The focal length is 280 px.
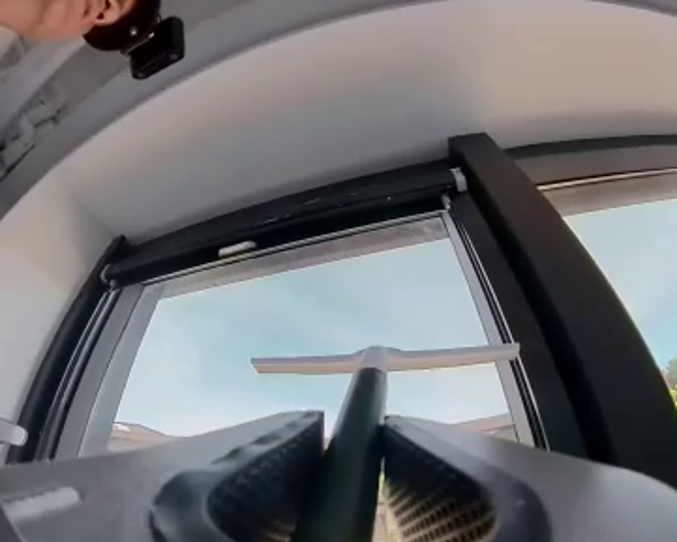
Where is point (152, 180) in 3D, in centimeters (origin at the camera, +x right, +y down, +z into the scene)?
(-41.0, -20.0, 55.6)

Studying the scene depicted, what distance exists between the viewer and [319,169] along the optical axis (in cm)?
55.5

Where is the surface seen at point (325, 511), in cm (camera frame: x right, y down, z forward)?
(-0.5, 7.6, 7.4)

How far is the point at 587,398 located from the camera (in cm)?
17.5

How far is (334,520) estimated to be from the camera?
0.071 metres

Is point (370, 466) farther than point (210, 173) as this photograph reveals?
No

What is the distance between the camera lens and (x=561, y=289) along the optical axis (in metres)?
0.237

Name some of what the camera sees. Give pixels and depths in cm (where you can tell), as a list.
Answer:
- handle (344, 518): 7.1 cm
- blade (381, 359)

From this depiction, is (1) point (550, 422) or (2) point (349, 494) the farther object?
(1) point (550, 422)

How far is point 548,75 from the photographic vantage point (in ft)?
1.262

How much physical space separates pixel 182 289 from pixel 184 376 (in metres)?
0.235

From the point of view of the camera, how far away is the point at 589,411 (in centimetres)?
16.9

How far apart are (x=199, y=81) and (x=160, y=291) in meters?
0.521

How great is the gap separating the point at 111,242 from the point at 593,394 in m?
0.969

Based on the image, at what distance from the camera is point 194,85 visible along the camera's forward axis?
422 millimetres

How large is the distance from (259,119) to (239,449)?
53.4 centimetres

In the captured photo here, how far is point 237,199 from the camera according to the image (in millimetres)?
603
